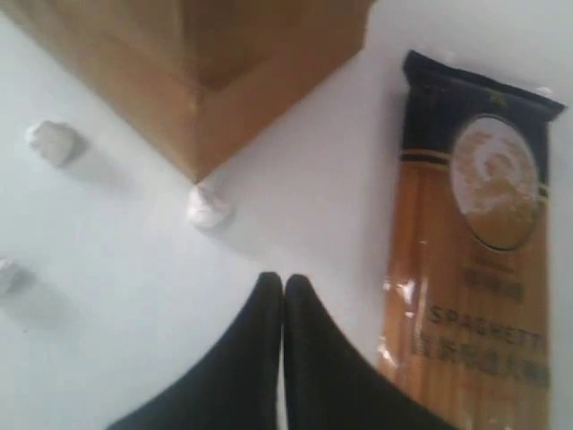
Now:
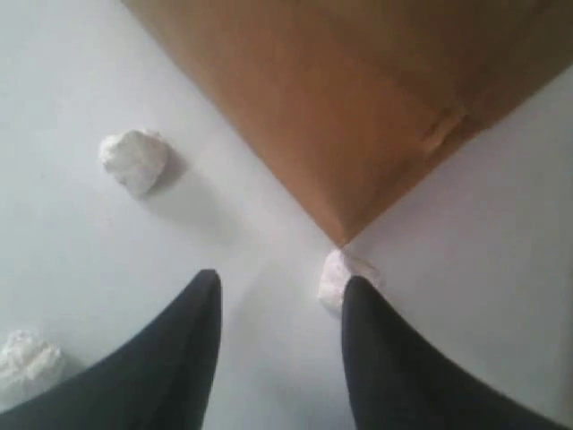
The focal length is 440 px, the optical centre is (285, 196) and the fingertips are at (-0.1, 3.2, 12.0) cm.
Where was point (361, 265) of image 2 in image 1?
[214, 196]
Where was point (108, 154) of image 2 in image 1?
[31, 137]
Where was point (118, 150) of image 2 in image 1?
[37, 134]
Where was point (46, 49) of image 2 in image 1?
out of view
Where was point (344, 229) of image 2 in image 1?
[191, 169]
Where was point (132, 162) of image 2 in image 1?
[48, 142]
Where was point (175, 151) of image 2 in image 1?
[79, 134]
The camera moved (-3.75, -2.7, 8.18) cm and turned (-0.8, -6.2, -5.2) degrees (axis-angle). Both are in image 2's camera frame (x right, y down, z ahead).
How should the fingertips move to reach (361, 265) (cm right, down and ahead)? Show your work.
In image 1: (214, 196)
Lens distortion: small
With the camera's turn undone = (214, 196) rotated by (0.8, 6.2, 5.2) degrees = (263, 186)
Parallax in x = 263 - 361 = -98 px
Pixels from centre = 263 - 285 = -22 px
Depth = (focal length * move right - pixels from centre * move ahead) / parallax = (440 * (-3.75) - (-22) * 8.18) / (-98) = (-1650 - (-179.96)) / (-98) = -1470.04 / (-98) = 15.0 cm
Right of the camera = (x - centre x) * depth / focal length = (361 - 285) * 15.0 / 440 = 2.6 cm
Down from the camera = (y - centre y) * depth / focal length = (265 - 196) * 15.0 / 440 = 2.4 cm
Offset = (right, down, depth) - fingertips = (2.6, 2.4, 15.0) - (-0.1, 3.2, 12.0) = (2.7, -0.8, 3.0) cm
Between the fingers? no
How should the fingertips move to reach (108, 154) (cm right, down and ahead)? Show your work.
In image 1: (31, 137)
Lens distortion: small
With the camera's turn undone = (31, 137) rotated by (0.8, 6.2, 5.2) degrees = (97, 114)
Parallax in y = 114 - 154 = -40 px
Pixels from centre = 114 - 196 = -82 px
Depth = (focal length * move down - pixels from centre * move ahead) / parallax = (440 * (-2.7) - (-82) * 8.18) / (-40) = (-1188 - (-670.76)) / (-40) = -517.24 / (-40) = 12.9 cm
Right of the camera = (x - centre x) * depth / focal length = (108 - 285) * 12.9 / 440 = -5.2 cm
Down from the camera = (y - centre y) * depth / focal length = (154 - 196) * 12.9 / 440 = -1.2 cm
Offset = (right, down, depth) - fingertips = (-5.2, -1.2, 12.9) - (-0.1, 3.2, 12.0) = (-5.1, -4.4, 0.9) cm
Between the fingers? no
